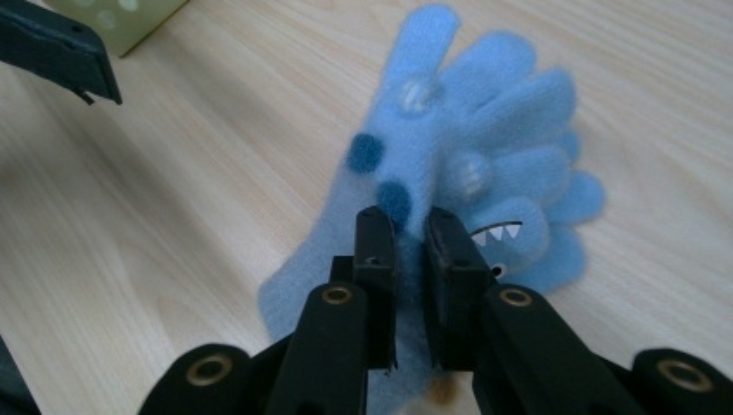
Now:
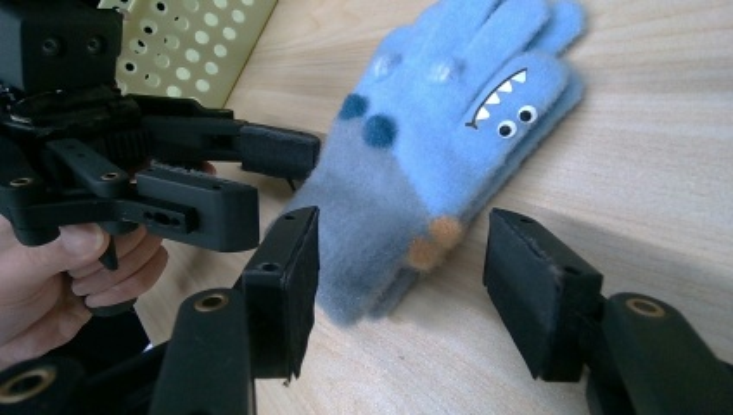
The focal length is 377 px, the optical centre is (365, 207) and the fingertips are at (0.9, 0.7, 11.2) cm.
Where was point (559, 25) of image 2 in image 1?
[580, 201]
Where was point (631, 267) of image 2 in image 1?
out of view
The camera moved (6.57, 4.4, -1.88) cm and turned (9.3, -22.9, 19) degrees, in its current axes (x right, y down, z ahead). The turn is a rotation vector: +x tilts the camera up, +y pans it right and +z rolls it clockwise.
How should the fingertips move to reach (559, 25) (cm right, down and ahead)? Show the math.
Match in image 1: (580, 201)
Lens distortion: small
Corrected for the turn = (580, 201) rotated by (-9.3, 22.9, -19) degrees = (841, 142)
Shift in x = 841 − 559 = 282 px
Pixels from centre = 841 − 365 = 476 px
Depth = (focal length × move right − pixels from centre × move ahead) ÷ shift = (377 × 6.57 − 476 × (-1.88)) ÷ 282 = (2476.89 − (-894.88)) ÷ 282 = 3371.77 ÷ 282 = 12.0 cm
Right of the camera = (x − centre x) × depth ÷ focal length = (559 − 365) × 12.0 ÷ 377 = 6.2 cm
Down from the camera = (y − centre y) × depth ÷ focal length = (25 − 207) × 12.0 ÷ 377 = -5.8 cm
From the fingertips = (right, down, depth) − fingertips = (6.2, -5.8, 12.0) − (0.9, 0.7, 11.2) = (5.3, -6.5, 0.8) cm
Between the fingers? no
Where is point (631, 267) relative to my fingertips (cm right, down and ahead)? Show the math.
Match in image 1: out of view, so can't triangulate
Depth ≈ 9.5 cm
Right of the camera = (x − centre x) × depth ÷ focal length = (631 − 365) × 9.5 ÷ 377 = 6.7 cm
Down from the camera = (y − centre y) × depth ÷ focal length = (267 − 207) × 9.5 ÷ 377 = 1.5 cm
From the fingertips = (right, down, depth) − fingertips = (6.7, 1.5, 9.5) − (0.9, 0.7, 11.2) = (5.8, 0.8, -1.7) cm
Between the fingers? no
